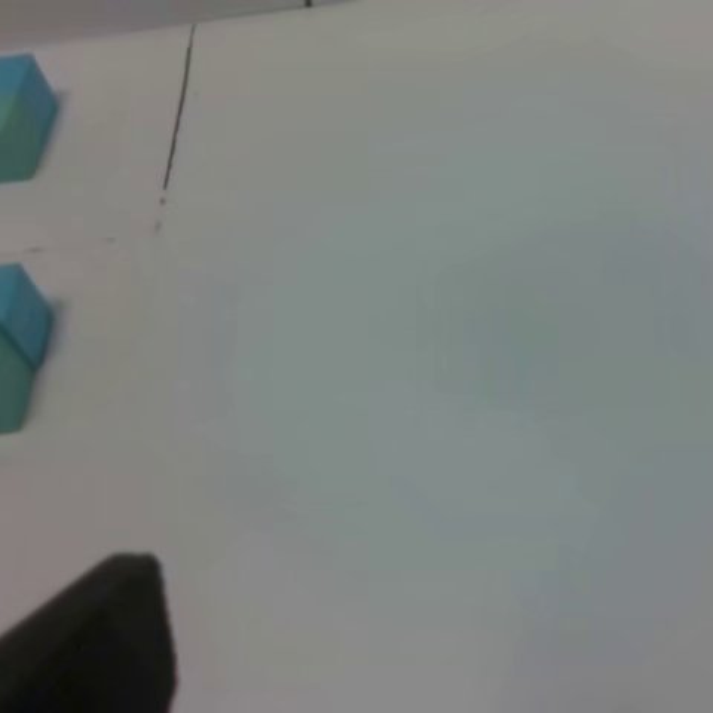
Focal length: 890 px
Question: What is the lateral distance, with direction, from the gripper tips to the teal-green block located at (15, 370)?
Answer: 22.9 cm to the left

Question: What is the lateral distance, with direction, from the gripper tips to the blue block located at (20, 308)?
Answer: 23.0 cm to the left

Question: Estimate the distance from the camera to the blue block located at (20, 308).
Answer: approx. 46.6 cm

Question: Going 46 cm along the direction the fingers point: short of the teal-green block located at (15, 370) still?
Answer: no

